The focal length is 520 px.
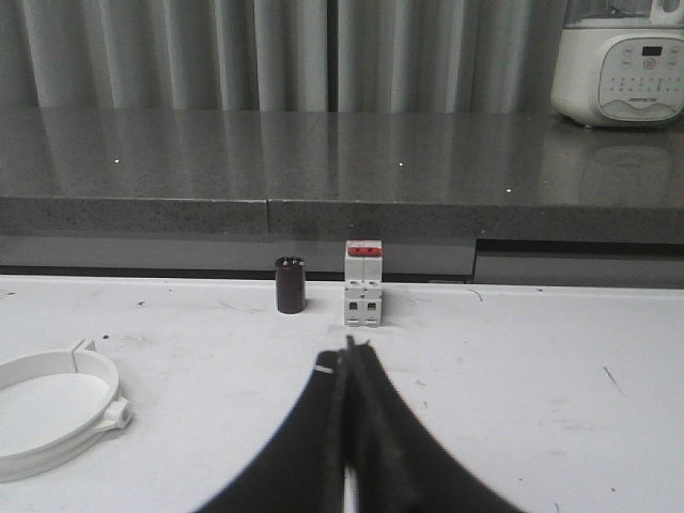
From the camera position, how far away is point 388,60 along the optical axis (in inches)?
44.26

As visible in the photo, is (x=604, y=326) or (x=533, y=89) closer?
(x=604, y=326)

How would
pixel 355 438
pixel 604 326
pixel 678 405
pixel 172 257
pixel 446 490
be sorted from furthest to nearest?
pixel 172 257
pixel 604 326
pixel 678 405
pixel 355 438
pixel 446 490

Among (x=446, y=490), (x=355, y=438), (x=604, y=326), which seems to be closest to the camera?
(x=446, y=490)

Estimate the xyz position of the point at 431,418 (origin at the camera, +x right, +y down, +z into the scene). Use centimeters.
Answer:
(6.8, 12.9, 39.1)

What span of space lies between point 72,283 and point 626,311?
591 millimetres

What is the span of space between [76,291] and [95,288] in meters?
0.019

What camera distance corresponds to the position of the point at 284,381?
43.2cm

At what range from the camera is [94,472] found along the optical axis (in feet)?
1.130

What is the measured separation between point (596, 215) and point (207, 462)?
17.07 inches

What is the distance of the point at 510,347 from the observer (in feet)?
1.566

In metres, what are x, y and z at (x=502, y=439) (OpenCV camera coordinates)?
(0.115, 0.137, 0.371)

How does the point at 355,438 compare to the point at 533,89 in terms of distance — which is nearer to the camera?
the point at 355,438

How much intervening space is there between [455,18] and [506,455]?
946 millimetres

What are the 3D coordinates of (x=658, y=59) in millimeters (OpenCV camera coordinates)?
(513, -296, 851)

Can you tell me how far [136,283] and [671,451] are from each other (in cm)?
51.7

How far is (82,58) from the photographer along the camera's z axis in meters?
1.196

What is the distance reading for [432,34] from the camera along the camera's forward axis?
1.117 m

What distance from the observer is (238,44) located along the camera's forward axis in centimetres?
113.2

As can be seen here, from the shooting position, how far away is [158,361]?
45.7cm

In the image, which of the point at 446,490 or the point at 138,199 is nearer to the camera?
the point at 446,490

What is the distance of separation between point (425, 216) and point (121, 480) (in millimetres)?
362

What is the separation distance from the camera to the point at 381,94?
116.3 cm
